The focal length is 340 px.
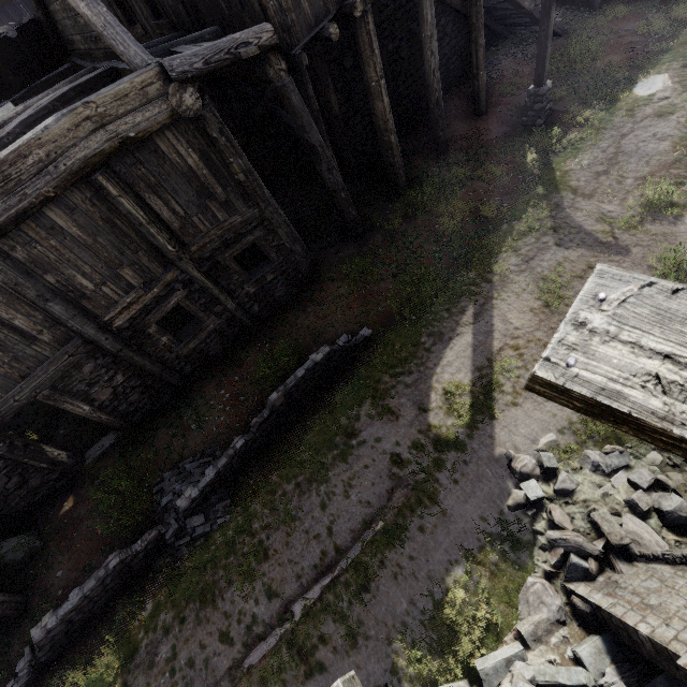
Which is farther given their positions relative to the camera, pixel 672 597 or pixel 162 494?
pixel 162 494

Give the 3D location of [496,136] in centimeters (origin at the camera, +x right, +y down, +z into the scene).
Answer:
(541, -731, 1216)

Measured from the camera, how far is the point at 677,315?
98 centimetres

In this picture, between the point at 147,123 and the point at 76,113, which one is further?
the point at 147,123

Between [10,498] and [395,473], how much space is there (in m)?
9.02

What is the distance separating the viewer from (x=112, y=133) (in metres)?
6.16

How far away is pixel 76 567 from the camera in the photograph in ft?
24.3

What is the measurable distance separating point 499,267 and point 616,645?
23.5 feet

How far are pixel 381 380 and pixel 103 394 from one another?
664 cm

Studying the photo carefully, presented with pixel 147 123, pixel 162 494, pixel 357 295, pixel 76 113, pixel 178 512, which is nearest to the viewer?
pixel 76 113

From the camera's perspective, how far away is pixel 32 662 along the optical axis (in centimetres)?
617

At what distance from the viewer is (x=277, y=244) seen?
30.8ft

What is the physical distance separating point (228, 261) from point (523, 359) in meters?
7.25

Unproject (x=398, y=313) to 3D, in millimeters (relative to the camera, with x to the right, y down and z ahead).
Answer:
(1448, -773, 9000)

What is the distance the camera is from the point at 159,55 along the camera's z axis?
7.64 meters

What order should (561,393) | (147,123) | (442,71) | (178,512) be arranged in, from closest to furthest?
(561,393)
(147,123)
(178,512)
(442,71)

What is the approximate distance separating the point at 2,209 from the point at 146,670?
26.7 feet

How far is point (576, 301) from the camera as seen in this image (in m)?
1.10

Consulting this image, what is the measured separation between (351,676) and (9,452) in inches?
368

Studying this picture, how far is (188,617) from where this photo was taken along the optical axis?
613 cm

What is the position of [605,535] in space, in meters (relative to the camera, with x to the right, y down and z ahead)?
(3.78, 2.76, 4.94)

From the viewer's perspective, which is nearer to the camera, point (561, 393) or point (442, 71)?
point (561, 393)

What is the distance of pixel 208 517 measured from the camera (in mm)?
7113
